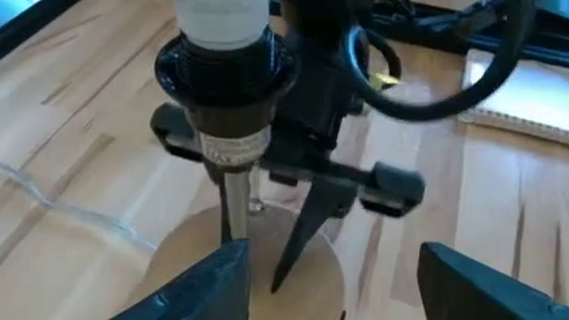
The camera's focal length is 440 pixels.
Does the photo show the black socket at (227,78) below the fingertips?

no

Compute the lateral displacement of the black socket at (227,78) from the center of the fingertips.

left: 3.4 cm

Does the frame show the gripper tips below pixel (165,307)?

no

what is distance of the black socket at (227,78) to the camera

approximately 18.6 cm

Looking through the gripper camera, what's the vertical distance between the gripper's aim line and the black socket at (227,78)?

up: 3.4 cm

